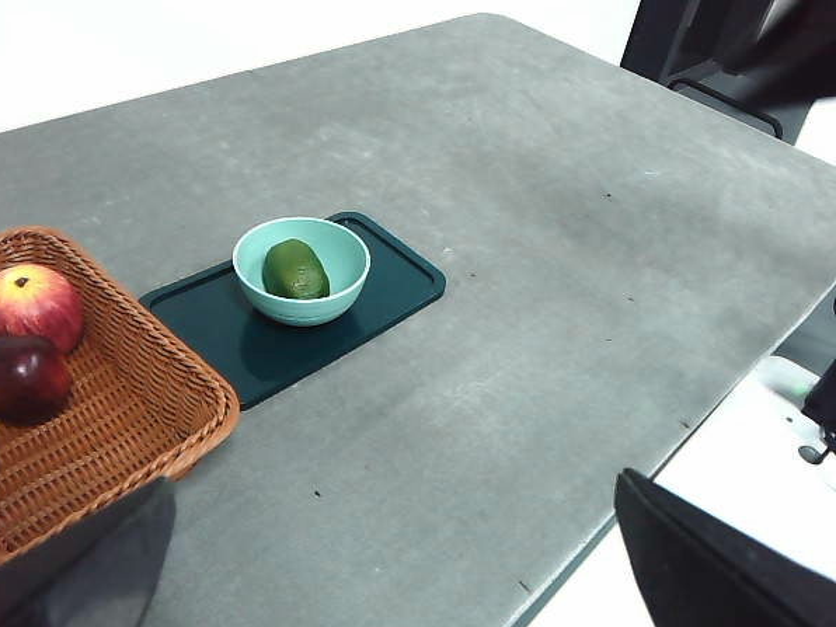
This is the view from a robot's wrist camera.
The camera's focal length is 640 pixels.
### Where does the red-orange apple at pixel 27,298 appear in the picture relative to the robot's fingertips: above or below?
In the picture, the red-orange apple at pixel 27,298 is above the robot's fingertips.

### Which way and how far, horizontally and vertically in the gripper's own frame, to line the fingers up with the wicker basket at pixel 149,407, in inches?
It's 7.6 inches left and 6.0 inches down.

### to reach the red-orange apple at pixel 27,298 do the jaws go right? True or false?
false

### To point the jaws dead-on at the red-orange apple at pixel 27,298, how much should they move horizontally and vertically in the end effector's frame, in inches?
It's 10.8 inches left and 2.7 inches down.

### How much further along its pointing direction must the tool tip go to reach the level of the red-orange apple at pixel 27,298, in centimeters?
Still 34.8 centimeters.

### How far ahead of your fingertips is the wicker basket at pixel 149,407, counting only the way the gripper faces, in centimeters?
Around 33.8 centimeters forward.

